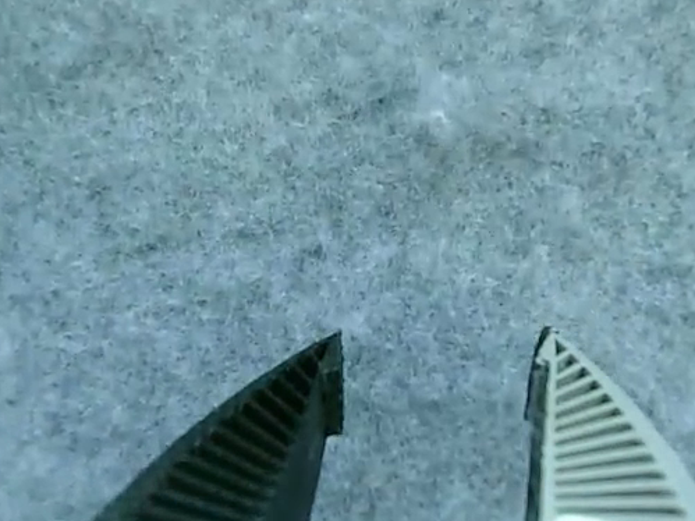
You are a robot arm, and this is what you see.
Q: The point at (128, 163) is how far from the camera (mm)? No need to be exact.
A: 149 millimeters.
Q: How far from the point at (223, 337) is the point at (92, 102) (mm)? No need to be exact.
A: 63 millimeters.
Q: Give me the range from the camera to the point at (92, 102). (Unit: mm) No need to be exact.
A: 151 millimeters.
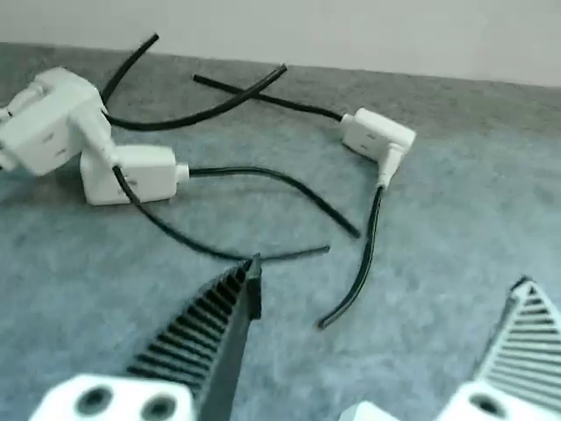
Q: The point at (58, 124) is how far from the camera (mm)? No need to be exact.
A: 200 millimeters.
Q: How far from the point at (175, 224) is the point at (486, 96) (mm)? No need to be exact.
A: 393 millimeters.
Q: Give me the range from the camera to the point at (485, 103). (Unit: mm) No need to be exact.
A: 434 millimeters.
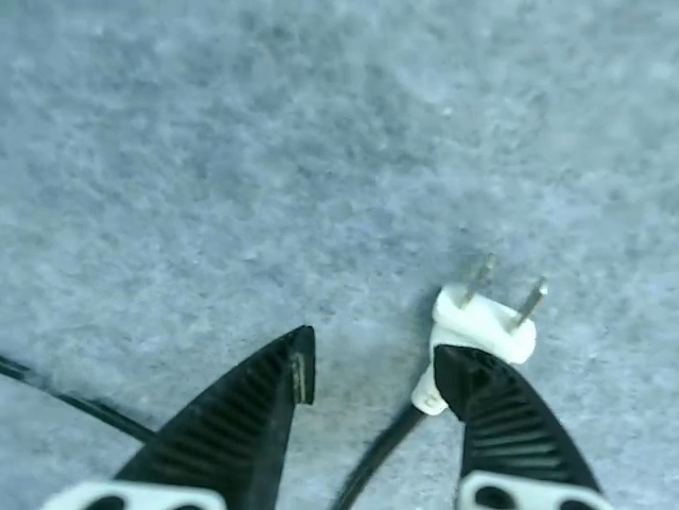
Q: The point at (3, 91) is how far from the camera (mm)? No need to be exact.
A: 79 millimeters.
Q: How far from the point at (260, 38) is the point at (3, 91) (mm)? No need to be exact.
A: 45 millimeters.
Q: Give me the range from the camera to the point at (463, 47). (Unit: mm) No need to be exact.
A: 70 millimeters.
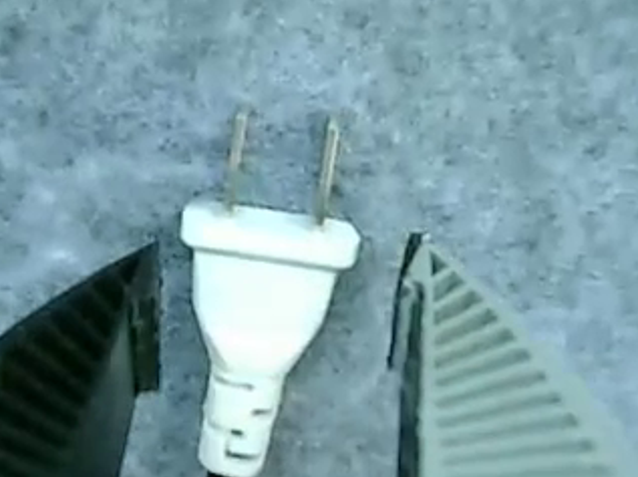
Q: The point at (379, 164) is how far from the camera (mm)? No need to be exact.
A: 128 millimeters.
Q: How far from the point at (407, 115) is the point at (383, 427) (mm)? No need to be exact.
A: 50 millimeters.
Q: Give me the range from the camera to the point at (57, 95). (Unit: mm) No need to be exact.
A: 120 millimeters.
